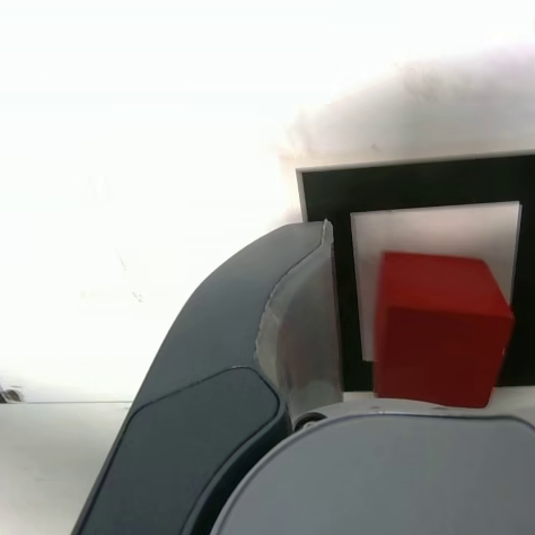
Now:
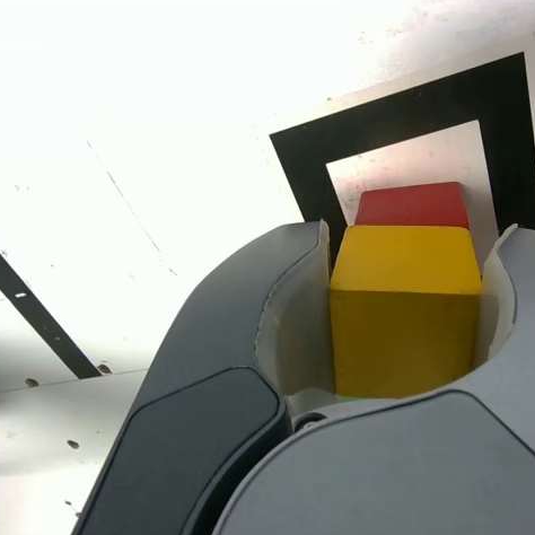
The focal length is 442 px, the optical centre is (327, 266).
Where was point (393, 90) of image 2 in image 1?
[444, 155]
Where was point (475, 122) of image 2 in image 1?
[516, 204]
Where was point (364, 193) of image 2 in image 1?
[386, 253]
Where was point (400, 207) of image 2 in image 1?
[431, 277]
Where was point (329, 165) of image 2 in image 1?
[354, 215]
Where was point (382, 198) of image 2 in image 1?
[408, 262]
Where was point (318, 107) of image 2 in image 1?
[360, 153]
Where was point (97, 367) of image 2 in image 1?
[3, 392]
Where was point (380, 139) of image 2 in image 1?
[418, 201]
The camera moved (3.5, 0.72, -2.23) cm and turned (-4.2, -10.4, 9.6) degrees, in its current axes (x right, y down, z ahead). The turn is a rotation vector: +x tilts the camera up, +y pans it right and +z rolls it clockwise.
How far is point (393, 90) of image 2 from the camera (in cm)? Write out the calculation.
In image 1: (444, 155)
Lens distortion: small
With the camera's turn undone = (444, 155) rotated by (4.2, 10.4, -9.6) degrees = (513, 85)
Disparity in x = 513 - 393 = 120 px
Pixels from centre = 513 - 327 = 186 px
Depth = (focal length * move right - pixels from centre * move ahead) / disparity = (442 * 3.5 - 186 * (-2.23)) / 120 = (1547 - (-414.78)) / 120 = 1961.78 / 120 = 16.3 cm
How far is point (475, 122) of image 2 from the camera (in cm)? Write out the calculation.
In image 1: (516, 204)
Lens distortion: small
With the camera's turn undone = (516, 204) rotated by (4.2, 10.4, -9.6) degrees = (606, 121)
Disparity in x = 606 - 475 = 131 px
Pixels from centre = 606 - 327 = 279 px
Depth = (focal length * move right - pixels from centre * move ahead) / disparity = (442 * 3.5 - 279 * (-2.23)) / 131 = (1547 - (-622.17)) / 131 = 2169.17 / 131 = 16.6 cm
